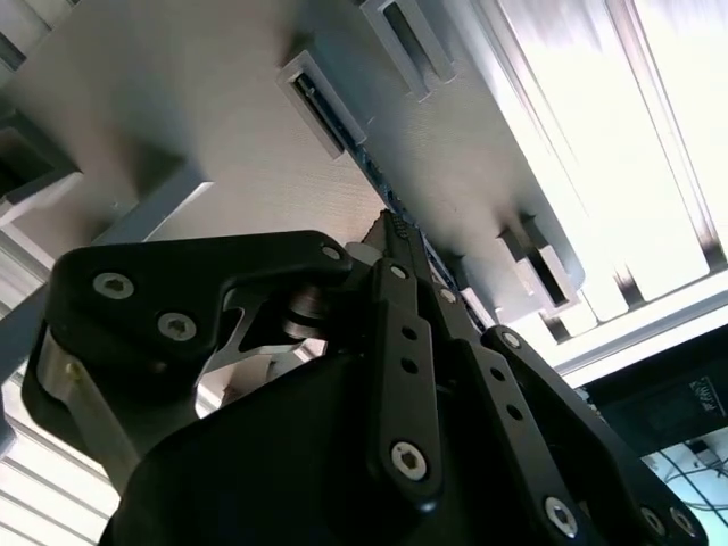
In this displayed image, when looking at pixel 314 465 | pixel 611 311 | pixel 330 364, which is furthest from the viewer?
pixel 611 311

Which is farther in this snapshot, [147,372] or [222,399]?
[222,399]

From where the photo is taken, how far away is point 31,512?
0.347 metres

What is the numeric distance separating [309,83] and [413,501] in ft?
0.433

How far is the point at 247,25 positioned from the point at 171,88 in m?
0.039

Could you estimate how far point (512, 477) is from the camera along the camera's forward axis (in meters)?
0.070

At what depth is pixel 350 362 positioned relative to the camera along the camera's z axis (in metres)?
0.089

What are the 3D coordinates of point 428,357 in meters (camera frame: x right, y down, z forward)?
(0.013, 0.018, 0.091)

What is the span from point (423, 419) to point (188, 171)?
15.5 cm

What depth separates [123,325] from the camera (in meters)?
0.071

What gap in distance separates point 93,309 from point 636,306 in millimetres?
241

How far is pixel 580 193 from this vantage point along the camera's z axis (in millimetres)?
195

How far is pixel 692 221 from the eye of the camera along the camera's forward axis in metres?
0.201

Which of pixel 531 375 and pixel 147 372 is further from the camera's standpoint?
pixel 531 375

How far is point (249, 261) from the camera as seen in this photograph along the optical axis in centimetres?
9.9

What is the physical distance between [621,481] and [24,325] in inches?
5.12

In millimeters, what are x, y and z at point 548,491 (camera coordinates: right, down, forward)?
(29, 35, 70)

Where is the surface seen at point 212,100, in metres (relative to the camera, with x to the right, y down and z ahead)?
(-0.059, -0.066, 0.175)

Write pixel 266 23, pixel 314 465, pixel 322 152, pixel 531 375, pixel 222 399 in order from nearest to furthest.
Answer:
pixel 314 465 < pixel 531 375 < pixel 266 23 < pixel 322 152 < pixel 222 399

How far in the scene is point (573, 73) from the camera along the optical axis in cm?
17.0

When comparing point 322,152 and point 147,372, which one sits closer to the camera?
point 147,372

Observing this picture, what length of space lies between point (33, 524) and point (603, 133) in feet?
1.564

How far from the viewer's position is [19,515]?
0.349 m
